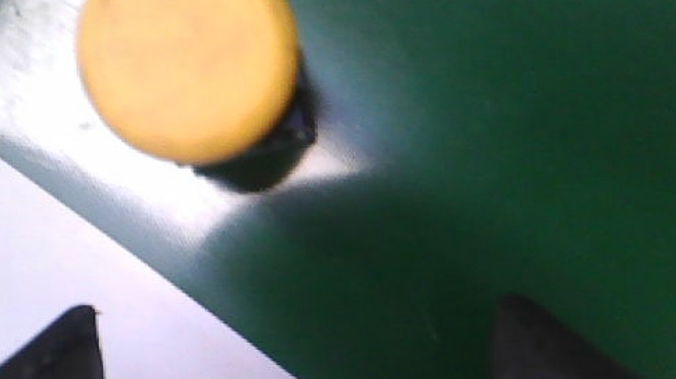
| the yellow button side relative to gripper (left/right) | Left |
